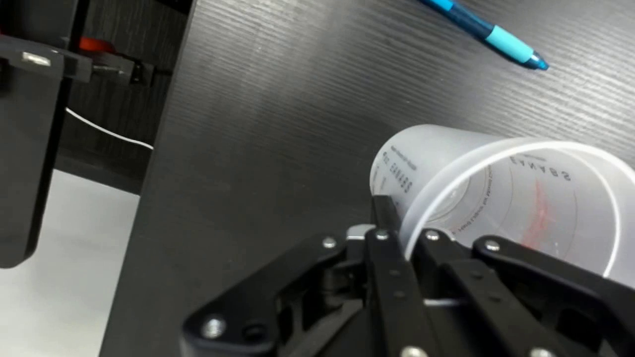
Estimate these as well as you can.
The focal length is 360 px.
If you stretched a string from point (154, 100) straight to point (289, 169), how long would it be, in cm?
96.2 centimeters
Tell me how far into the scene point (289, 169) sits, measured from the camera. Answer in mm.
274 millimeters
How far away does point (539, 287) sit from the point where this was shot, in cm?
10.7 centimeters
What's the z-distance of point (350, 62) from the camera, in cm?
25.5 centimeters
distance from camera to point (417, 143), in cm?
18.0 centimeters
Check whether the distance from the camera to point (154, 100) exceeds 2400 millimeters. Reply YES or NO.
NO
